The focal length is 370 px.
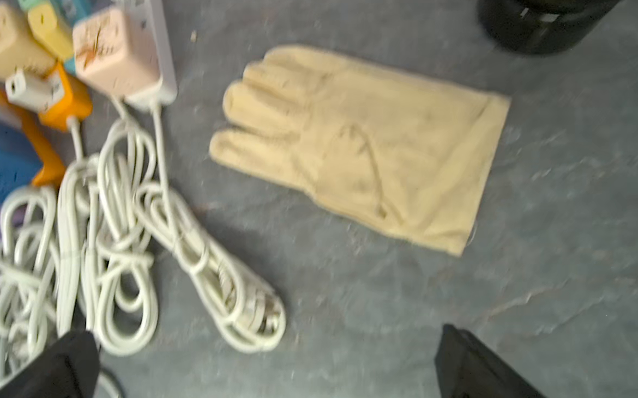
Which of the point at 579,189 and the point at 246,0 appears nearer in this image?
the point at 579,189

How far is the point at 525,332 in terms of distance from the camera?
12.34 inches

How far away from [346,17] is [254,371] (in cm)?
32.2

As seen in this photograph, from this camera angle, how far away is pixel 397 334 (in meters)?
0.323

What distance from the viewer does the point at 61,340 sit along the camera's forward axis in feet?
0.289

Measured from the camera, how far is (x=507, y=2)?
0.959 feet

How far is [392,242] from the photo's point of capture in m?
0.332

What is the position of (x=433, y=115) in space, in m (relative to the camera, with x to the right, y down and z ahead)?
(0.097, -0.070, 0.334)

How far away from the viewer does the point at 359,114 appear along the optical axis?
0.341 m

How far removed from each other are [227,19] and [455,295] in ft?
1.099

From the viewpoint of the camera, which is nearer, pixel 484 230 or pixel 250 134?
pixel 484 230

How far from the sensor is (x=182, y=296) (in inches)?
13.66

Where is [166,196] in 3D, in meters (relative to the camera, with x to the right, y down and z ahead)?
(-0.148, -0.002, 0.336)

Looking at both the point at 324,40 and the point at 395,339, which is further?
the point at 324,40

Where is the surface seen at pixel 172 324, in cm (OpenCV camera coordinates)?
(-14.0, 11.0, 34.5)

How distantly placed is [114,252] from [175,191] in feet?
0.257

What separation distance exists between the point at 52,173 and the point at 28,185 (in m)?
0.025

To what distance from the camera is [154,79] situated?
339 mm

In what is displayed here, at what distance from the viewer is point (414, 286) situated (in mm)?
325

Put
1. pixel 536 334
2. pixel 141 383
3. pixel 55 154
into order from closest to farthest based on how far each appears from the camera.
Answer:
pixel 536 334 → pixel 141 383 → pixel 55 154

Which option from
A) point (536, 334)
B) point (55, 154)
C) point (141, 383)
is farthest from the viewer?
point (55, 154)

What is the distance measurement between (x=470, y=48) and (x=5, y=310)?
506 millimetres

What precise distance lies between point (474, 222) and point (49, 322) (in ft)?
1.316
